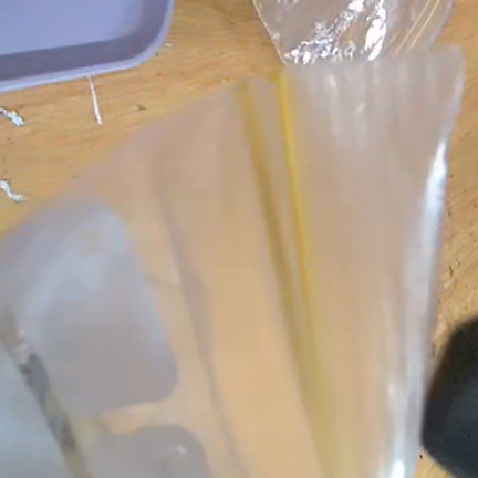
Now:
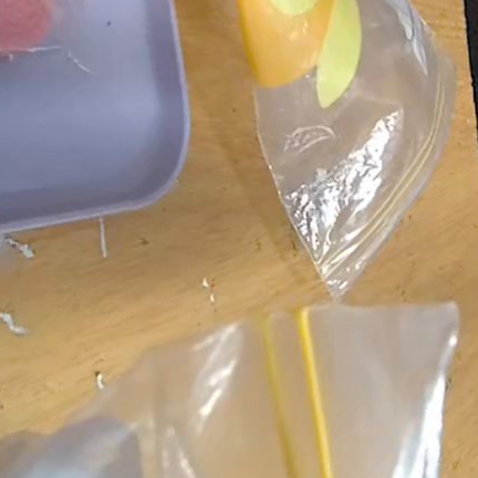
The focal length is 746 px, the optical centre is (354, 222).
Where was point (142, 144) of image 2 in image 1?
[122, 2]
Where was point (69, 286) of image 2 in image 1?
[65, 152]
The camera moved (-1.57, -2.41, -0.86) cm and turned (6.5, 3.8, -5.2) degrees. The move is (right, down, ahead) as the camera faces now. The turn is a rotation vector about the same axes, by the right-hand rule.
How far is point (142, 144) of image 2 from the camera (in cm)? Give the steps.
Match in image 1: (122, 2)
Lens distortion: small, but non-square pixels can throw off triangulation
Depth by eye ≈ 28.5 cm
